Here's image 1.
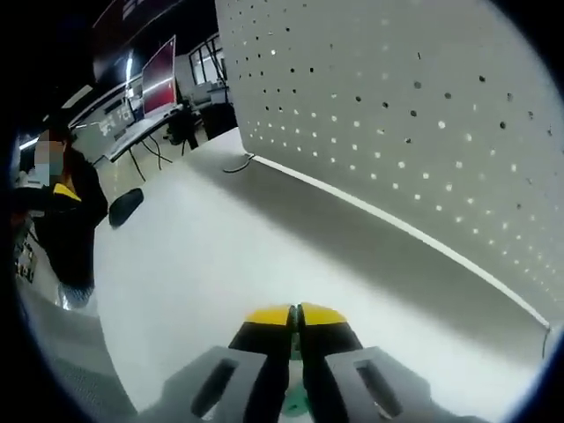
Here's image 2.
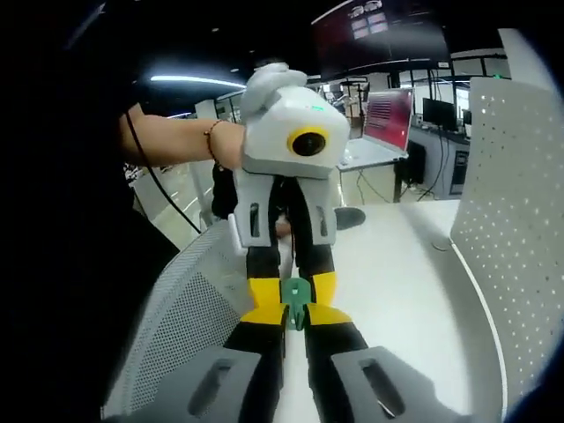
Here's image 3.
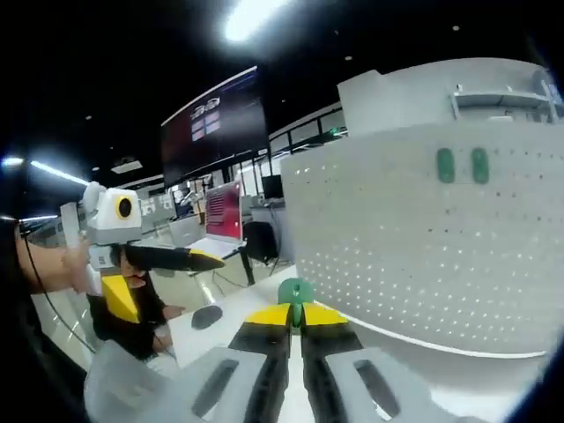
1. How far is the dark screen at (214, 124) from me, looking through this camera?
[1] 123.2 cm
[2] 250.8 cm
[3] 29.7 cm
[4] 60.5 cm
[4] 60.5 cm
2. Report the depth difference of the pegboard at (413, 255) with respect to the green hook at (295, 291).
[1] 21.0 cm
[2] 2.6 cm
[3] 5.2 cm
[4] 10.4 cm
[4] 10.4 cm
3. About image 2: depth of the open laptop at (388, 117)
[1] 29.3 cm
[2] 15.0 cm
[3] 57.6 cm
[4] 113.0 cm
[3] 57.6 cm
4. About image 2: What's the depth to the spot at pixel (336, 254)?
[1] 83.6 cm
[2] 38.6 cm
[2] 38.6 cm
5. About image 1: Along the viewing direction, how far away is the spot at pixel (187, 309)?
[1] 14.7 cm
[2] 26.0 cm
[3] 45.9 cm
[1] 14.7 cm
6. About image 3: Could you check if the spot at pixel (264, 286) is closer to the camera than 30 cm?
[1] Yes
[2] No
[2] No
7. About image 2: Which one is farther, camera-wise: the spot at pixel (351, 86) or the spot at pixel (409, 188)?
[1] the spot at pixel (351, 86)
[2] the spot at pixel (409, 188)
[1] the spot at pixel (351, 86)
